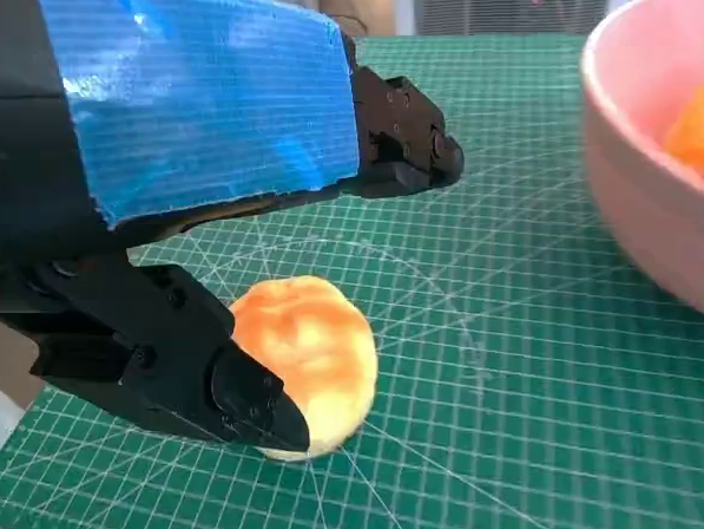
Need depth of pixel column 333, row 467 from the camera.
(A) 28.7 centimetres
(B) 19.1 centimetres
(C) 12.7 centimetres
B
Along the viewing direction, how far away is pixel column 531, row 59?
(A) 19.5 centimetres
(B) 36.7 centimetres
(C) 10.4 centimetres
B
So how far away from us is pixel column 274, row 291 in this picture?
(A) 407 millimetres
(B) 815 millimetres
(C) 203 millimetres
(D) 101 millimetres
C
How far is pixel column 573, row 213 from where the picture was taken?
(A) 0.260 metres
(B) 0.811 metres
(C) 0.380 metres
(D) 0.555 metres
A
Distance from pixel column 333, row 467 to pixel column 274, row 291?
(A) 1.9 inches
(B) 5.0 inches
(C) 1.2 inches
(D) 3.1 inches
D
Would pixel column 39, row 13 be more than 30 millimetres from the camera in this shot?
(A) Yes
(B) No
A
